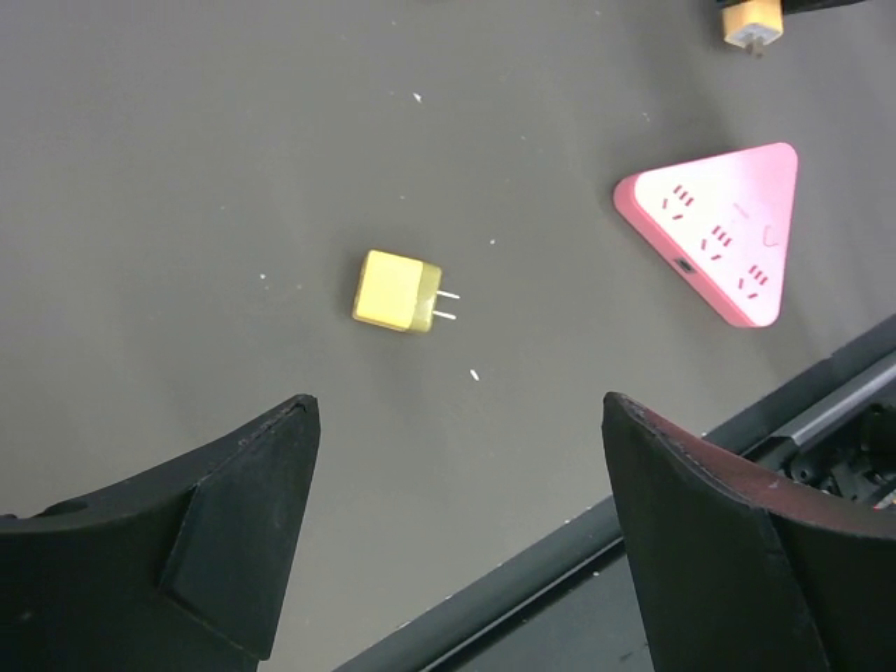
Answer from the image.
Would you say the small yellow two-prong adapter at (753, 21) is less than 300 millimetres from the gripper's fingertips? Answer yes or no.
No
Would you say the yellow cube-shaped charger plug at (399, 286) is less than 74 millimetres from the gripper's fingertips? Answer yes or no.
No
